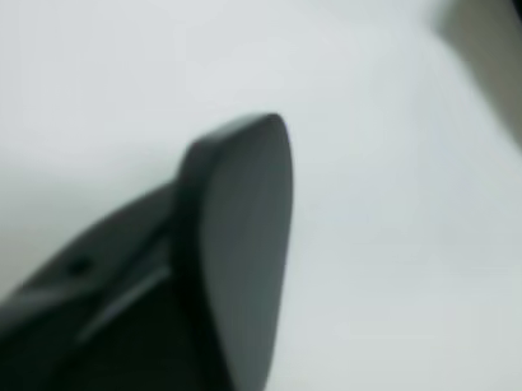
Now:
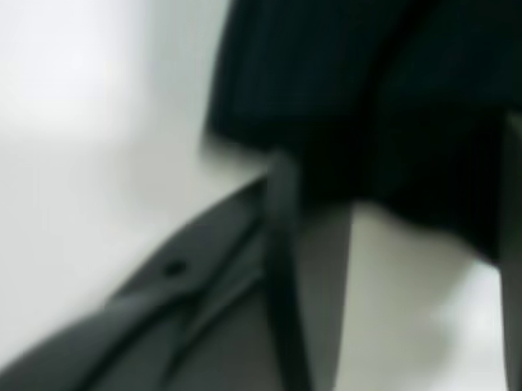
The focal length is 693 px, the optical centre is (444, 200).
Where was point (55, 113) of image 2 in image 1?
out of view
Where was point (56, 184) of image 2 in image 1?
out of view
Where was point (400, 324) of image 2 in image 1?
out of view
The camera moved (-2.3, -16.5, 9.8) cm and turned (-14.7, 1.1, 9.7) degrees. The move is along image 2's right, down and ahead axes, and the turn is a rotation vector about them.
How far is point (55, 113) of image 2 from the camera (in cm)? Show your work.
In image 1: out of view, so can't triangulate
Depth by eye ≈ 12.4 cm
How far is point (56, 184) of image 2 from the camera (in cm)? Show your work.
In image 1: out of view, so can't triangulate
Depth by eye ≈ 12.7 cm
